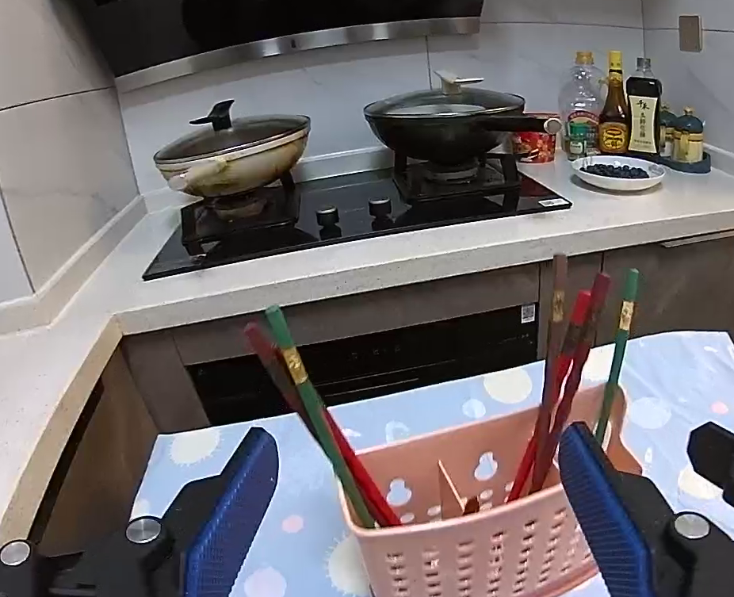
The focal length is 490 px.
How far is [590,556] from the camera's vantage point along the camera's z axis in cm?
28.9

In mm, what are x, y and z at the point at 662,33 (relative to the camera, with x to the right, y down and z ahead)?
(793, -740, 1019)

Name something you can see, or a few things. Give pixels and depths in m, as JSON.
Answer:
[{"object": "red chopstick", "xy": [350, 457], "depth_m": 0.255}, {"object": "pink perforated basket", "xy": [478, 563], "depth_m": 0.244}, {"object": "white counter", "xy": [335, 269], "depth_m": 0.702}]

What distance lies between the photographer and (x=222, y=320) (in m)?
0.723

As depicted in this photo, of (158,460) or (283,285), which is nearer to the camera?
(158,460)

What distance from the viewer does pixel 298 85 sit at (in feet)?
3.643

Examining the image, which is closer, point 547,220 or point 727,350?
point 727,350

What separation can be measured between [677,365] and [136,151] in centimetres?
125.4

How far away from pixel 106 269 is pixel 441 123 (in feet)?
2.277

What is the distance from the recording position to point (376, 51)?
1.093 metres

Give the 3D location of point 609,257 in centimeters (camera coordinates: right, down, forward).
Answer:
(40.6, -7.1, 74.9)

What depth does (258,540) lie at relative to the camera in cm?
37.7

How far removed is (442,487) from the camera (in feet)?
0.947

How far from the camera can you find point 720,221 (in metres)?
0.734

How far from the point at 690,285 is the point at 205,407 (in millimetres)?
937

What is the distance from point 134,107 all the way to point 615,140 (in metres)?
1.202

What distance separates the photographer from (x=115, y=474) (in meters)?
0.599

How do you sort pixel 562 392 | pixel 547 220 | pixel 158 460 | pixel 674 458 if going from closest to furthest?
pixel 562 392
pixel 674 458
pixel 158 460
pixel 547 220
